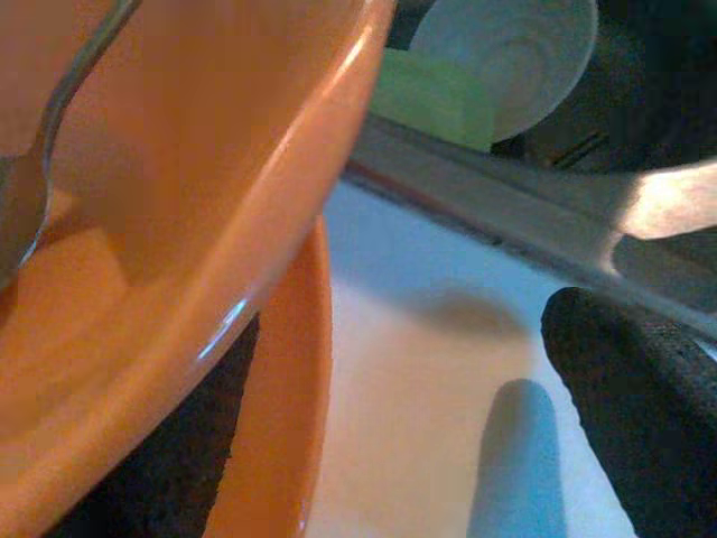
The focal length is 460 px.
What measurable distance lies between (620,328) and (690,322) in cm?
6.0

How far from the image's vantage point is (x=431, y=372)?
11.6cm

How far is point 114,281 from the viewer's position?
0.305 ft

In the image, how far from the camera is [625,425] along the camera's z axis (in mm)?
74

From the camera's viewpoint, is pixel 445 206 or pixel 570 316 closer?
pixel 570 316

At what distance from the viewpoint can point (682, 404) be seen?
6.1 centimetres

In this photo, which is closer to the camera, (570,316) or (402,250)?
(570,316)

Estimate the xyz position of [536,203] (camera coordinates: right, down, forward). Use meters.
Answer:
(0.052, -0.020, 0.135)

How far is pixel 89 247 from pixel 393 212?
80 millimetres

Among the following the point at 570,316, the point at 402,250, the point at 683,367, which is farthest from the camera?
the point at 402,250

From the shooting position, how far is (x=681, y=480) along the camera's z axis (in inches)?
2.47

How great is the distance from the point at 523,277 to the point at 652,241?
3.9cm

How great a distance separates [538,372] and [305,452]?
0.068m

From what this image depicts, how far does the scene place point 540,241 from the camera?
12.9 centimetres

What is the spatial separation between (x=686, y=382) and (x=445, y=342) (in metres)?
0.062

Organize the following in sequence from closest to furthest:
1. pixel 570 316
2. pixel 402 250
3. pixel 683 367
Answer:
1. pixel 683 367
2. pixel 570 316
3. pixel 402 250

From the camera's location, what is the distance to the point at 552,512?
0.333 feet

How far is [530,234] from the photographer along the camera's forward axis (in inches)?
5.11

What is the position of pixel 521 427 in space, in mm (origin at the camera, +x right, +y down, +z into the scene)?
(39, 38, 110)

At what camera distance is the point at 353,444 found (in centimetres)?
10.7

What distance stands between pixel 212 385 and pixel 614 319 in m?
0.068

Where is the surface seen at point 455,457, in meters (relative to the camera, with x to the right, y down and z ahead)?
(0.022, 0.044, 0.107)

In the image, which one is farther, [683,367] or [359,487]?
[359,487]
